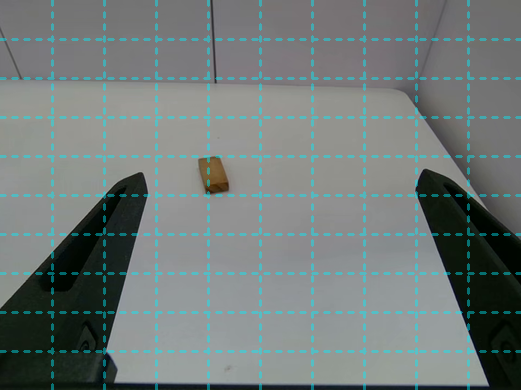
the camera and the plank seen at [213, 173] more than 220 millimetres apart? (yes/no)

Yes.

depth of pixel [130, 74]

660 millimetres.

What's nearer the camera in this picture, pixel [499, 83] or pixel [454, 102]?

Pixel [499, 83].

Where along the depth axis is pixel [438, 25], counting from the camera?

601 millimetres.

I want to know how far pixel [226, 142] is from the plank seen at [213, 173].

101 millimetres.

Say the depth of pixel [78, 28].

605 millimetres.

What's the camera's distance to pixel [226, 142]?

511 millimetres.

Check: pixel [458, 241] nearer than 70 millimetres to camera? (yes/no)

No.

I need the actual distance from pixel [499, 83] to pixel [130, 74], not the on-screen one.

595 millimetres.

